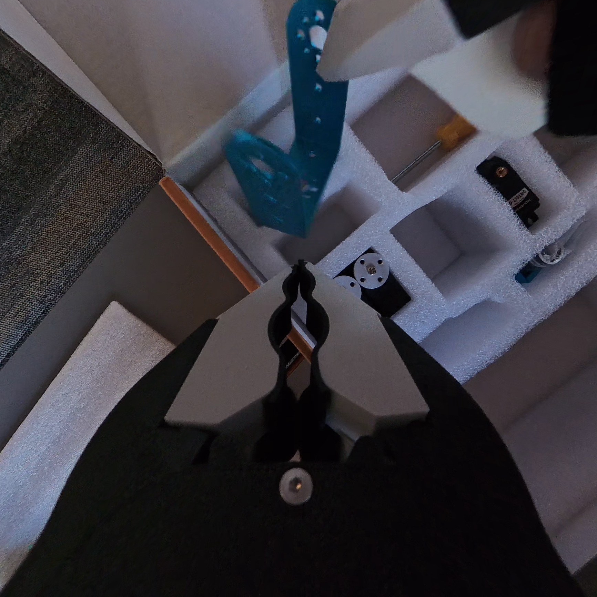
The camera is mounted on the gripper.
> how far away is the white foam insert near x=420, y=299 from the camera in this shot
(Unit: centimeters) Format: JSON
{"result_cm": 15.3}
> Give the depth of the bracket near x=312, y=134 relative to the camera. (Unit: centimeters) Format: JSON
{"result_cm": 11.7}
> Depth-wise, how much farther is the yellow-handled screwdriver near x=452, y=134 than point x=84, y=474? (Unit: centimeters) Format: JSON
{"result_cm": 13.5}
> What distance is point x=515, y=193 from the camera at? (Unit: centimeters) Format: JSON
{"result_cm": 15.4}
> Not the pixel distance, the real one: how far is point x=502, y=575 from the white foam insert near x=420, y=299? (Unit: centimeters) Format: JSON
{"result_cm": 12.5}
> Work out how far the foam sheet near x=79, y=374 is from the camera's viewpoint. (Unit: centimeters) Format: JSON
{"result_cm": 22.3}
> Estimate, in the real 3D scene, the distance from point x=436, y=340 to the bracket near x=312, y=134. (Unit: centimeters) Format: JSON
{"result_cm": 13.3}
